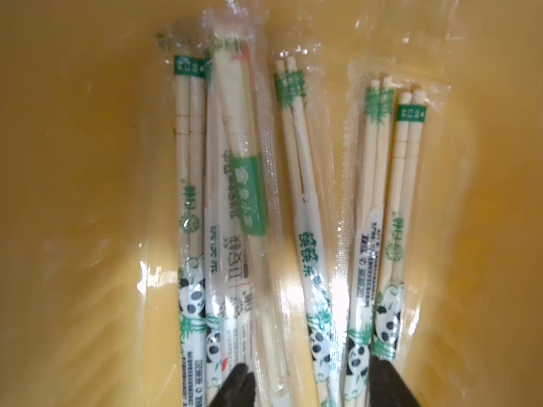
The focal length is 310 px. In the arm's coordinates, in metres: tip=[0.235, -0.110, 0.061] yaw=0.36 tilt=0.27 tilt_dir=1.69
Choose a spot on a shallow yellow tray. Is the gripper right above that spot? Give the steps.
Shallow yellow tray: at (60, 319)
Where the gripper would land: (310, 299)
Offset right in the image ≈ -0.083 m
Offset up in the image ≈ 0.011 m, after correcting for the viewing angle (in raw pixels, the point is below the landing spot)
Image right, in the arm's axes = (cos(yaw), sin(yaw)) = (cos(0.36), sin(0.36)) = (0.936, 0.352)
Image up, in the arm's axes = (-sin(yaw), cos(yaw)) = (-0.352, 0.936)
Move = offset right * image right + offset up * image up = -0.083 * (0.936, 0.352) + 0.011 * (-0.352, 0.936) = (-0.082, -0.019) m
Target = tip + move = (0.235, -0.110) + (-0.082, -0.019) = (0.153, -0.129) m
Distance to move = sqrt((-0.082)^2 + (-0.019)^2) = 0.084 m
Lined up (within 0.02 m)? 0.084 >= 0.02, so no
